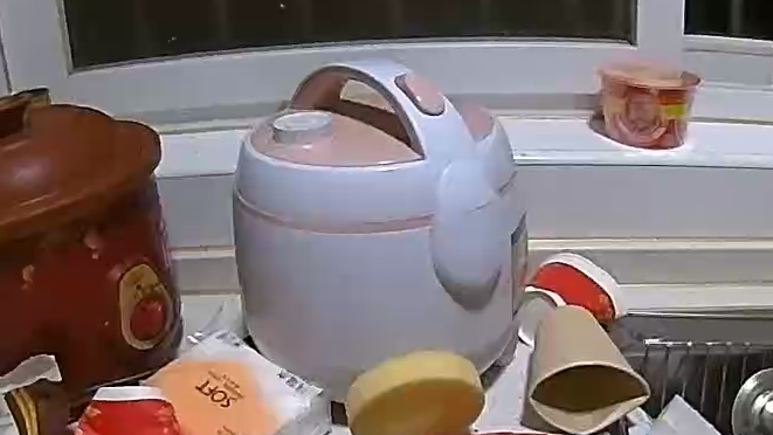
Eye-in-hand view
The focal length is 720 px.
Does nudging the white rice cooker on its right side, as the camera sees it, move it closer or farther, relative to the beige paper cup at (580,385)?
1: closer
2: farther
=> 2
Counting pixel columns from the left edge, does the white rice cooker sit in a higher-numbered column than the beige paper cup?
1: yes
2: no
=> 2
Which is nearer to bumping into the top border of the picture: the beige paper cup or the white rice cooker?
1: the beige paper cup
2: the white rice cooker
=> 2
